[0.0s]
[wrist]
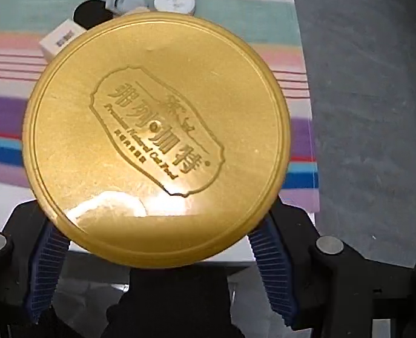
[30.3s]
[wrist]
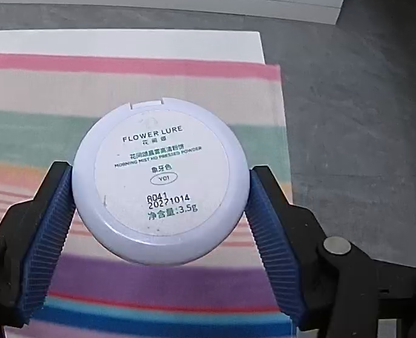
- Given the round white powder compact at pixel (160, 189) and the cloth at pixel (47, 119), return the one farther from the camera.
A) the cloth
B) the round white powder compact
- A
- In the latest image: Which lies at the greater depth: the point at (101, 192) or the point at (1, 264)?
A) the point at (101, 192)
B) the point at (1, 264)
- A
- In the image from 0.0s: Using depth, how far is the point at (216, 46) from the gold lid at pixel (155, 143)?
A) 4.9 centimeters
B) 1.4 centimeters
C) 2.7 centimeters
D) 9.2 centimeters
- C
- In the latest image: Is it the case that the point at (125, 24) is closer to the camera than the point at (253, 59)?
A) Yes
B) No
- B
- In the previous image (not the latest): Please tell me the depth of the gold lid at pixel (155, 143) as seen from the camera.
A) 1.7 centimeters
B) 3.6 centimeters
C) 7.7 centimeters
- C
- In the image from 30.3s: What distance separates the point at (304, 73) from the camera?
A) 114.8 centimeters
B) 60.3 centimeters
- A
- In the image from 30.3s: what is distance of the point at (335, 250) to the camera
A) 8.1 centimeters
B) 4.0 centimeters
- A
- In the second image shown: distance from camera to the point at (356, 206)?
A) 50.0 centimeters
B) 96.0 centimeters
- B
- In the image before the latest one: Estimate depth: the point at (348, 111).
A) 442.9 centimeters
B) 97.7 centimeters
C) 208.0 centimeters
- B
